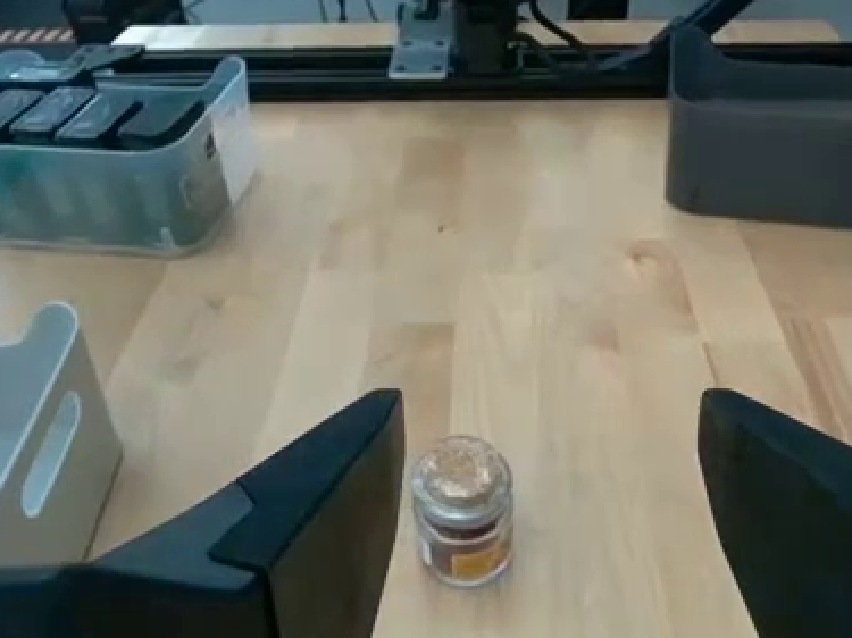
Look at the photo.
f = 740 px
What's the straight-line gap from fingertip to the grey bin near [821, 146]?
A) 90.8 cm
B) 196.8 cm
C) 41.9 cm
D) 426.4 cm
C)
